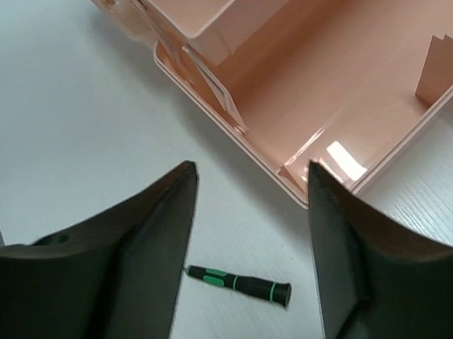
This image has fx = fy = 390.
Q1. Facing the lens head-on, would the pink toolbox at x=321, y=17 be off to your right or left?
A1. left

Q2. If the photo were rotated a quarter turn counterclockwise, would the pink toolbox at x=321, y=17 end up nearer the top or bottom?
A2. top

